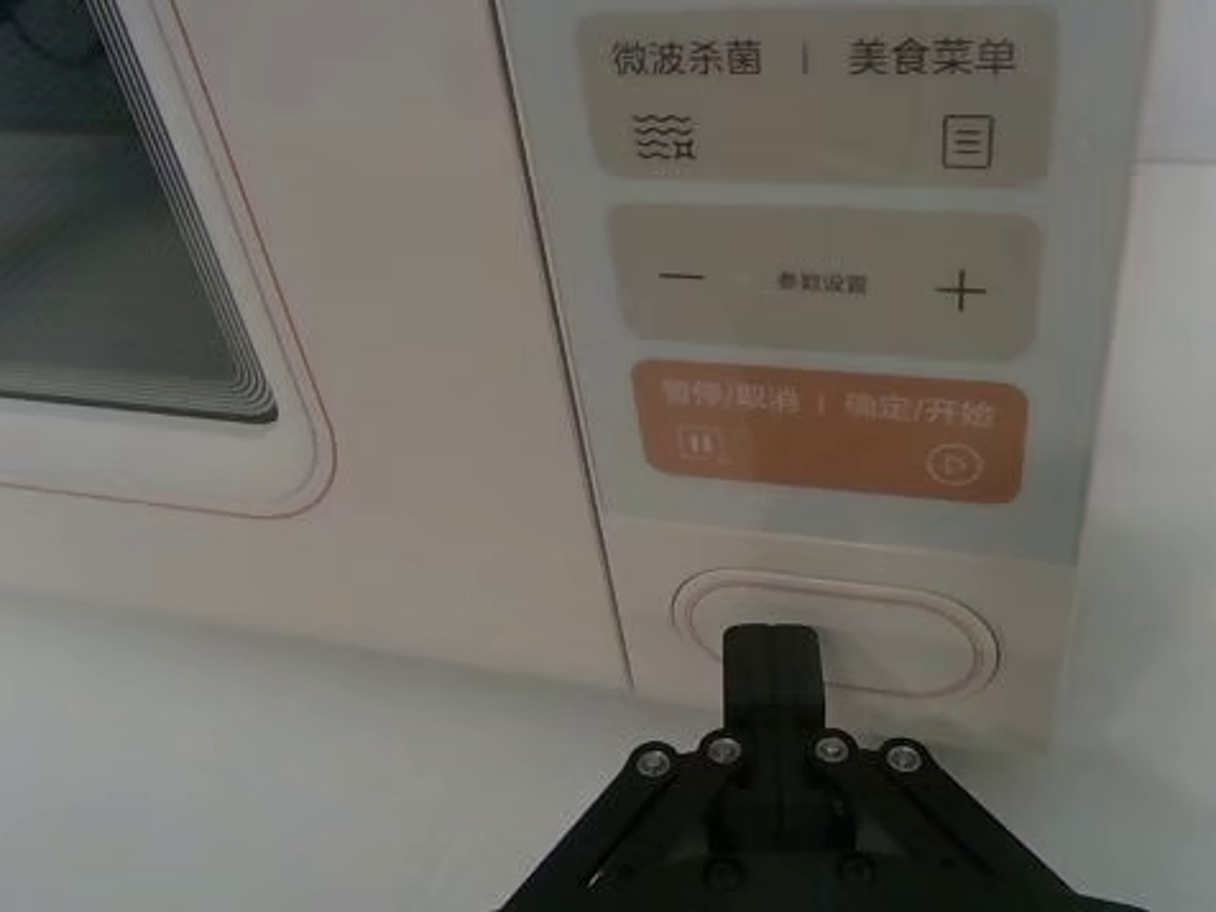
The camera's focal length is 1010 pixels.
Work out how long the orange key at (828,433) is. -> 59 millimetres
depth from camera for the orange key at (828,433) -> 153 millimetres
